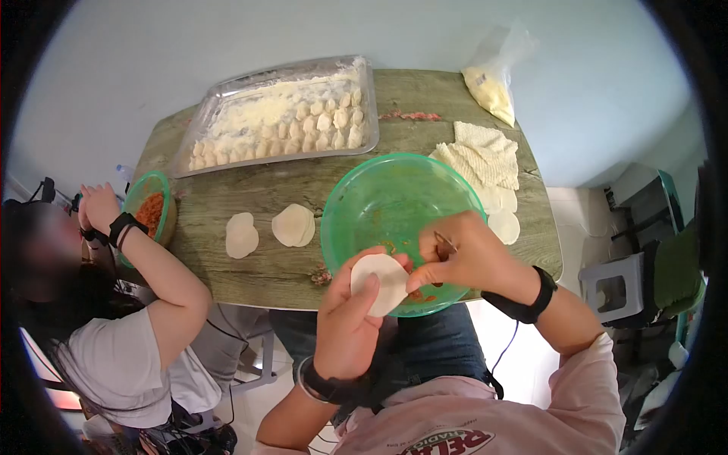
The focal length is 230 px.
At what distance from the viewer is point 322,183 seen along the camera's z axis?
16.87 inches

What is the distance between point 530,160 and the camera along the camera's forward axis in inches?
16.66

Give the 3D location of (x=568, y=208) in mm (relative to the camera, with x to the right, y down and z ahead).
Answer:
(1418, -67, 1101)

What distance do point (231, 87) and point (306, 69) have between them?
0.233 meters

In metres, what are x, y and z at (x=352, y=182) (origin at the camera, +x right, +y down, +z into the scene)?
(-0.010, -0.053, 0.339)

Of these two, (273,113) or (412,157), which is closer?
(412,157)

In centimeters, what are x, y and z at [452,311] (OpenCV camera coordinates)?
(22.4, 22.2, 49.5)

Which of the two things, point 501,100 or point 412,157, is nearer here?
point 412,157

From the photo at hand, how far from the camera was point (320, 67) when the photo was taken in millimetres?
529

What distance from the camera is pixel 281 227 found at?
1.289ft

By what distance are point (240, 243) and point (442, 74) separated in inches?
25.60

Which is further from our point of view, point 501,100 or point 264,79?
point 264,79

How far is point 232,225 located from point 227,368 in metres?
0.380

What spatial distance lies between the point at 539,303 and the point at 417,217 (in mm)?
253

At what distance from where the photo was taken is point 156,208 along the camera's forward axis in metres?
0.401

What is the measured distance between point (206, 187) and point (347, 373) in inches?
18.49

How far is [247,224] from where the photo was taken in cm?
40.4

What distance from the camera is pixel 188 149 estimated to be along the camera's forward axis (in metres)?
0.455

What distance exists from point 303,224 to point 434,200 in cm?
23.0

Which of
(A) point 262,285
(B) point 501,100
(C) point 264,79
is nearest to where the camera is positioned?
(A) point 262,285

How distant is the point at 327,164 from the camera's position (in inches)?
17.27

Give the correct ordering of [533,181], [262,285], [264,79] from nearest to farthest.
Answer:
[262,285], [533,181], [264,79]

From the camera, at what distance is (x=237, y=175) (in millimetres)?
441
